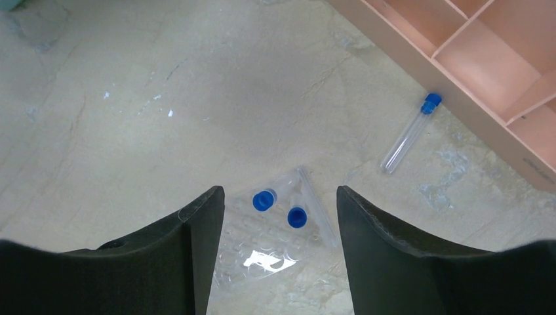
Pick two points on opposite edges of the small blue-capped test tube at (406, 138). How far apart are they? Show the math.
Physical span ≈ 8.5 cm
Endpoints: (384, 172), (437, 94)
Span in pixels = sqrt((437 - 384)^2 + (172 - 94)^2) = 94 px
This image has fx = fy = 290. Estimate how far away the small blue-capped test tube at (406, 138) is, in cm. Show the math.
Depth = focal length * physical span / span in pixels = 290 * 8.5 / 94 = 26.2 cm
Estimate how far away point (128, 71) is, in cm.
28.8
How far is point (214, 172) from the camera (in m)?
0.284
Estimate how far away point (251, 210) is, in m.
0.281
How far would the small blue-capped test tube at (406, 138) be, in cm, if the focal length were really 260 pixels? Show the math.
Depth = focal length * physical span / span in pixels = 260 * 8.5 / 94 = 23.5 cm
